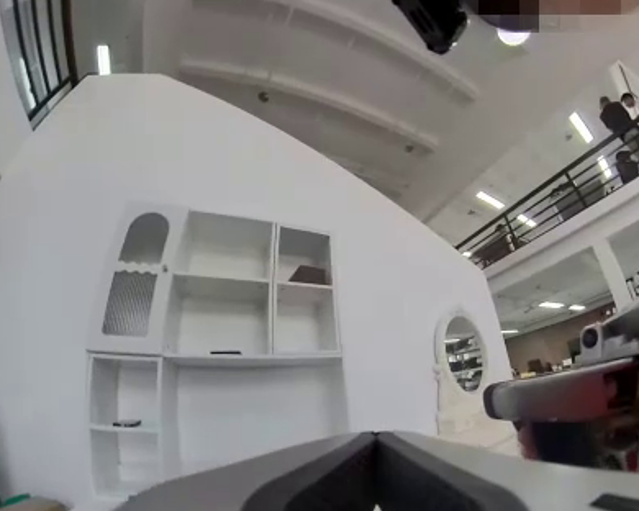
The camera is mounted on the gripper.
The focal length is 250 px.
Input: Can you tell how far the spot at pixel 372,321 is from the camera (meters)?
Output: 1.364
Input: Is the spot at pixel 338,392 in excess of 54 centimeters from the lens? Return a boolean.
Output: True
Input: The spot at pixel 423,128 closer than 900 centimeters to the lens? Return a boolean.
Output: True
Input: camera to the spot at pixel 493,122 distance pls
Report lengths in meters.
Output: 3.456
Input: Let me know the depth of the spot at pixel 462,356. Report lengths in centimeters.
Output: 149.4
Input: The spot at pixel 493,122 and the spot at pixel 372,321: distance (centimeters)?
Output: 423.8
